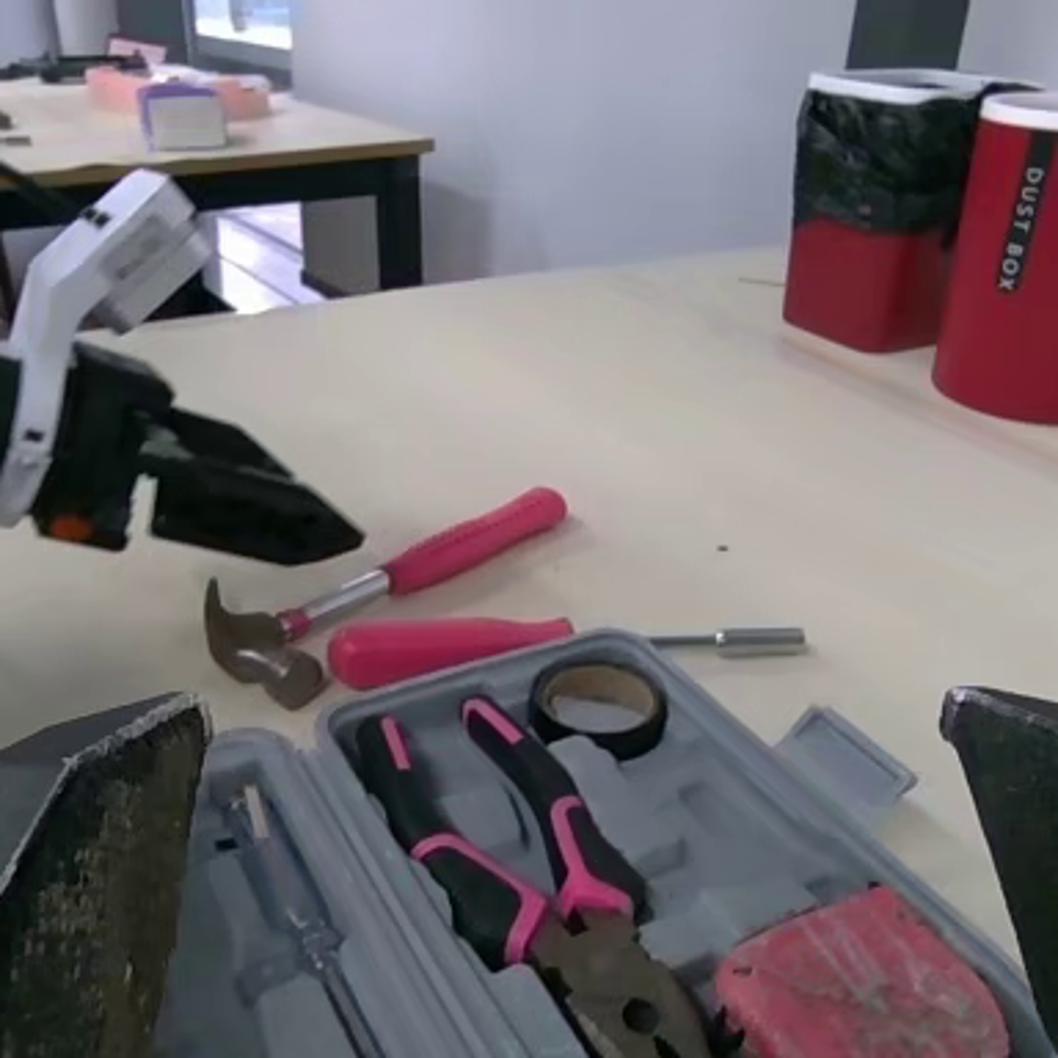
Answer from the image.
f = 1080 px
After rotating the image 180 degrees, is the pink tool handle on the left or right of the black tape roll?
right
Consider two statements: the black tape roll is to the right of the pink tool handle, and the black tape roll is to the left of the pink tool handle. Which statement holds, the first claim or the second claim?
the first claim
